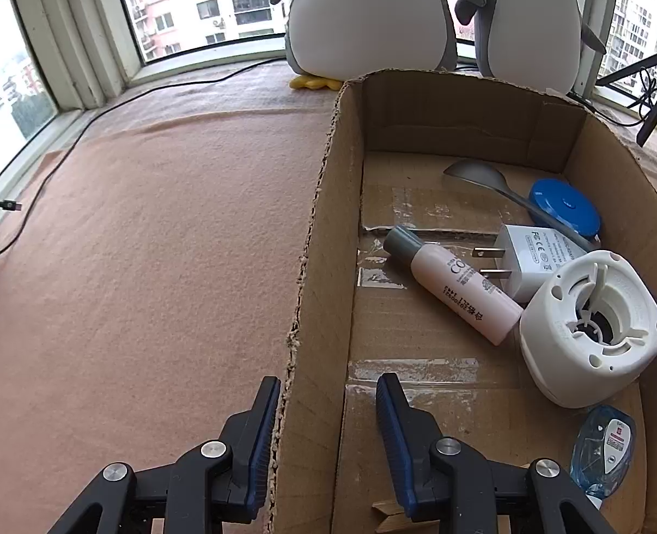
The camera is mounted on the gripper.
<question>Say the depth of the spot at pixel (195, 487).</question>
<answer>The picture puts the spot at pixel (195, 487) at a depth of 0.059 m.</answer>
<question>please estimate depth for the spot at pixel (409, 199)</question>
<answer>Seen from the camera, the spot at pixel (409, 199) lies at a depth of 0.189 m.</answer>
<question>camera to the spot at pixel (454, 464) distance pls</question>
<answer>The distance between the lens and the spot at pixel (454, 464) is 0.066 m.</answer>
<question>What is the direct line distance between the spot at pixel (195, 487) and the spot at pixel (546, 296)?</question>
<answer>The distance of the spot at pixel (195, 487) from the spot at pixel (546, 296) is about 0.121 m.</answer>
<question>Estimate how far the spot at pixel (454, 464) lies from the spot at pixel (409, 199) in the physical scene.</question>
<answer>Straight-line distance, the spot at pixel (409, 199) to the spot at pixel (454, 464): 0.151 m.</answer>
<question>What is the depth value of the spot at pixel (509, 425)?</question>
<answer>The camera sees the spot at pixel (509, 425) at a depth of 0.110 m.</answer>
